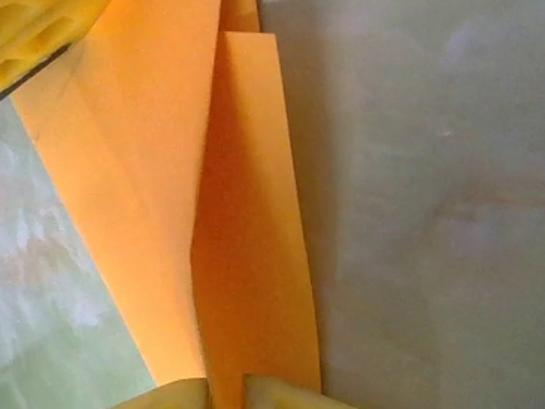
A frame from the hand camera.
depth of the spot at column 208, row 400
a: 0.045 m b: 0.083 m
b: 0.083 m

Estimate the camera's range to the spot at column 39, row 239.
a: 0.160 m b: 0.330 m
a: 0.160 m

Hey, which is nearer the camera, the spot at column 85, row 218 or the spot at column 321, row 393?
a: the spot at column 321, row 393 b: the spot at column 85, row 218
a: the spot at column 321, row 393

